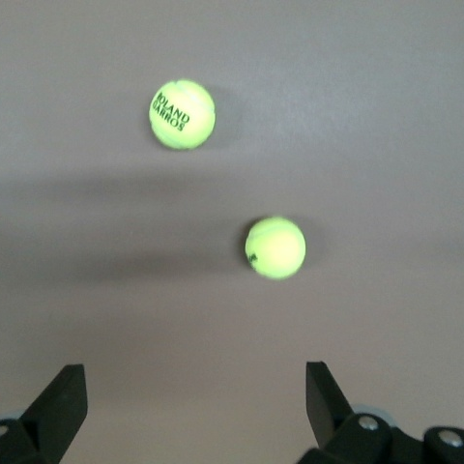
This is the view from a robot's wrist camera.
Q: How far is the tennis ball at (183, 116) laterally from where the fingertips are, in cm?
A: left by 2.3 centimetres
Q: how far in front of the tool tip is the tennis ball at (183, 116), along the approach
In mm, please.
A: 217 millimetres
